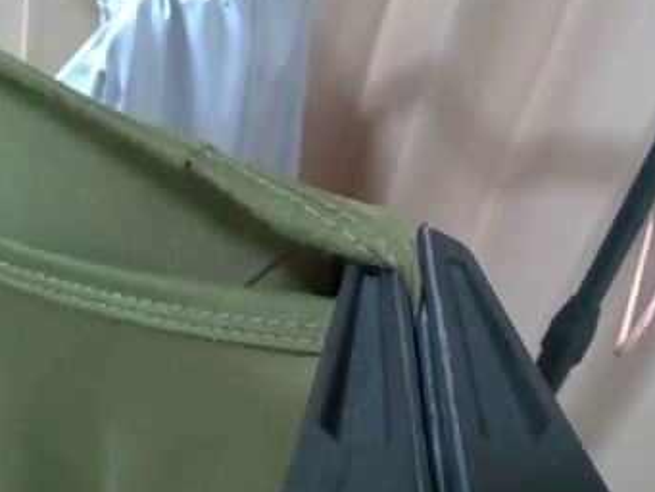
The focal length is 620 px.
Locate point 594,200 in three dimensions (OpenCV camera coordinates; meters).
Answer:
(0.279, -0.047, 0.635)

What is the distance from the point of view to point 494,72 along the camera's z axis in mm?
620

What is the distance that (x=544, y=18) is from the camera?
1.920 ft

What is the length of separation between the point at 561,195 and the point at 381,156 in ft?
0.65

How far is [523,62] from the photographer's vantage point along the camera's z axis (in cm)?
60.7

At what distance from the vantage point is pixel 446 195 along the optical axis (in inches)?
26.98

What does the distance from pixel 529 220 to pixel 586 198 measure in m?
0.06

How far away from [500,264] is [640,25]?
0.28 m

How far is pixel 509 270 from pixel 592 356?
5.70 inches

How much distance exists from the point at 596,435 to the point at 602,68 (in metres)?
0.44

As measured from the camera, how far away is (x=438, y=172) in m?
0.68

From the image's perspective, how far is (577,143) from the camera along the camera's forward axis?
621 mm

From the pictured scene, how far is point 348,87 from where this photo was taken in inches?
26.75

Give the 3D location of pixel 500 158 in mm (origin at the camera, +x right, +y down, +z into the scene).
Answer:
(183, -92, 651)

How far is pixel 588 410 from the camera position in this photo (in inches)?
28.83

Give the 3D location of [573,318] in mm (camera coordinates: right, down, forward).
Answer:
(182, 53, 447)

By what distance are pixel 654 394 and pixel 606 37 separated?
15.97 inches

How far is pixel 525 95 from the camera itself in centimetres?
61.9
